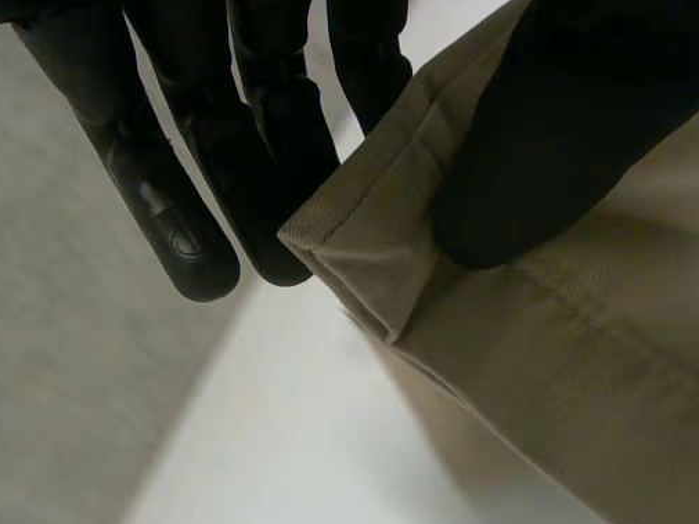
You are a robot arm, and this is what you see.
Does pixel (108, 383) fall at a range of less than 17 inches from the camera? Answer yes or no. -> no
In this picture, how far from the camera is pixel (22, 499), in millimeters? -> 548 millimeters
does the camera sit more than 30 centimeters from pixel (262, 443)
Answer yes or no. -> yes
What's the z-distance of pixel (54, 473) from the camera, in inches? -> 22.2 inches
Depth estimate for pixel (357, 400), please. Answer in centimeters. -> 38.9 centimeters
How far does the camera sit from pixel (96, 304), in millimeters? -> 589 millimeters
